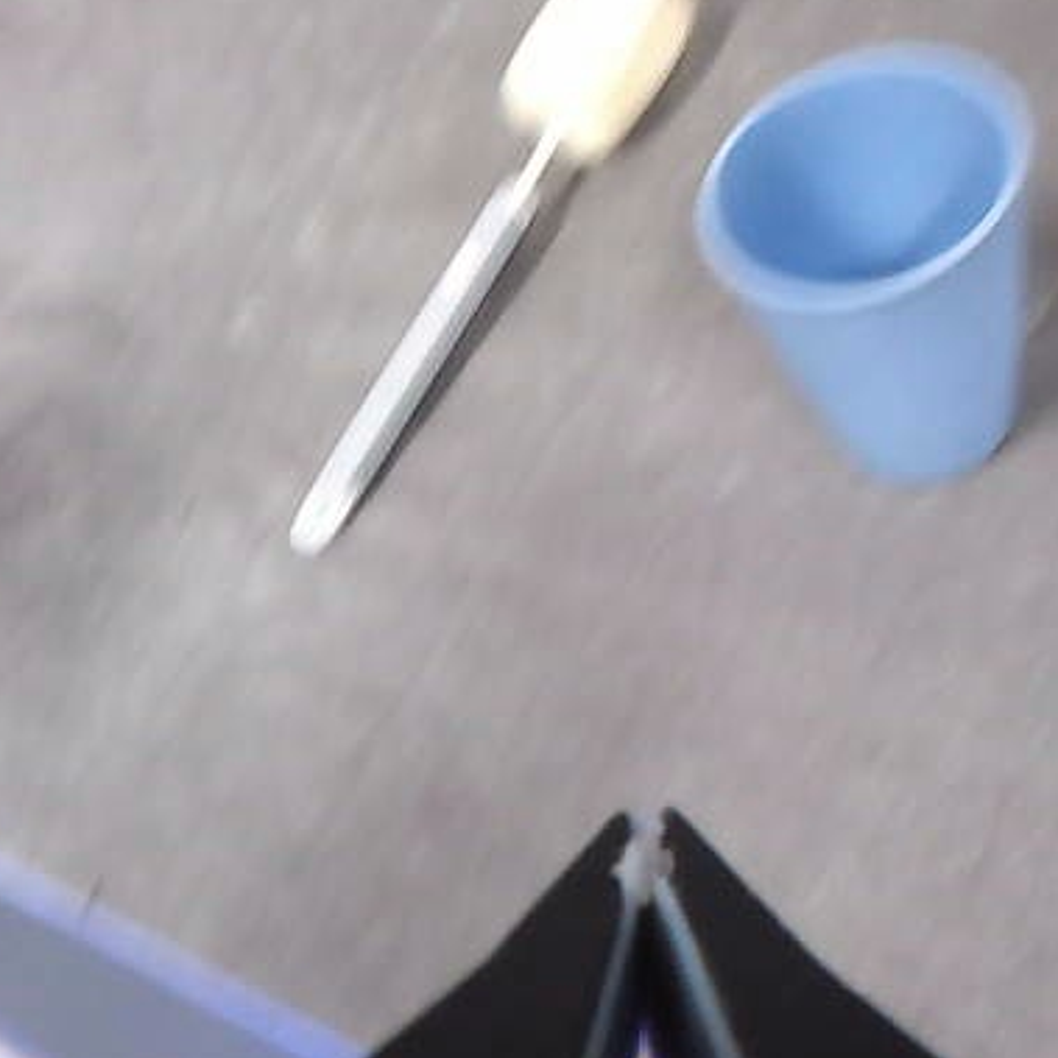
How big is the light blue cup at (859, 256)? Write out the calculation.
Actual size: about 11.2 cm
Edge pixels: (851, 454), (869, 52)
Size in the image = sqrt((869 - 851)^2 + (454 - 52)^2) = 402 px
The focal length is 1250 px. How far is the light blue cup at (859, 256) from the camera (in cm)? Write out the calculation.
Depth = focal length * actual size / size in the image = 1250 * 11.2 / 402 = 34.8 cm
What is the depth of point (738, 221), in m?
0.338
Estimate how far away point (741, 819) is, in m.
0.362
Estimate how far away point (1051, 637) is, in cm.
35.5
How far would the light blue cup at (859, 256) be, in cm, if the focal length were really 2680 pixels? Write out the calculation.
Depth = focal length * actual size / size in the image = 2680 * 11.2 / 402 = 74.7 cm
